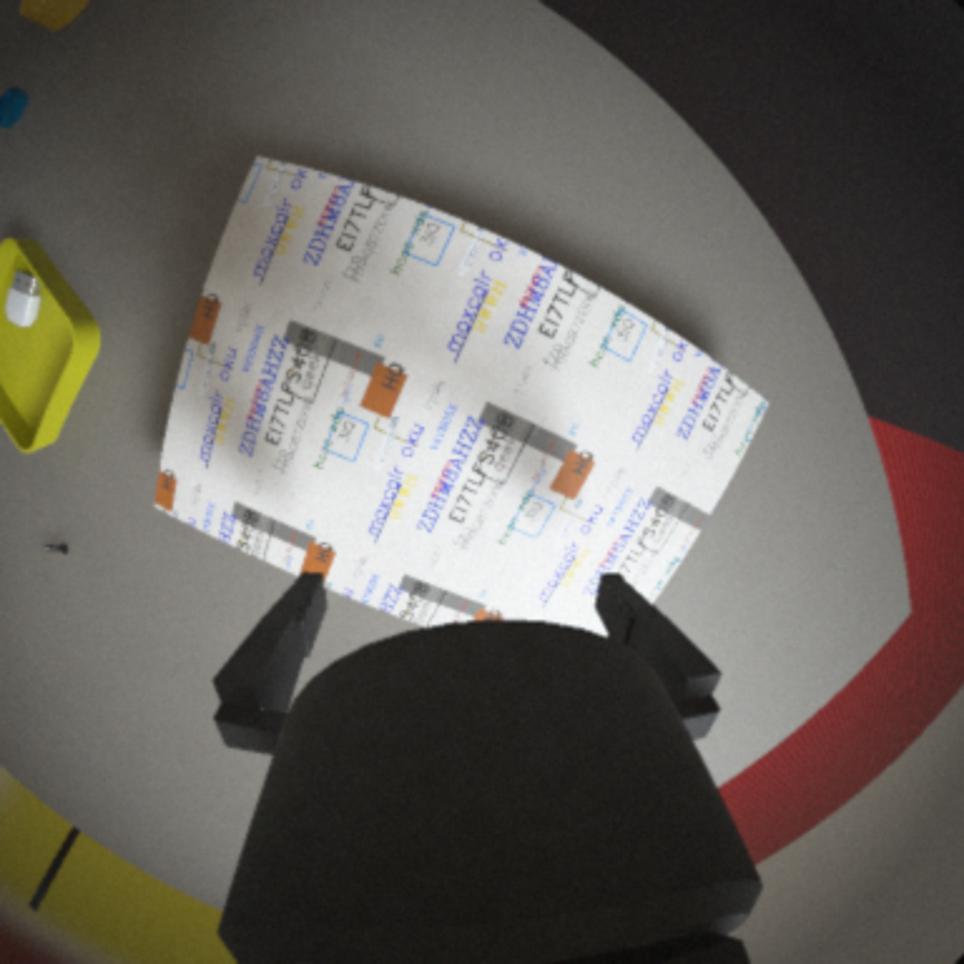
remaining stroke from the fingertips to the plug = 5 centimetres
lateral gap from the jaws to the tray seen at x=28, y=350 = 25 centimetres to the left
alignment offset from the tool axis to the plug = 24 centimetres to the left; 13 centimetres up
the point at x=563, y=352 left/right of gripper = right
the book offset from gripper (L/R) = 1 centimetre to the left
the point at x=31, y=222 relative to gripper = 25 centimetres to the left; 18 centimetres up; 7 centimetres forward
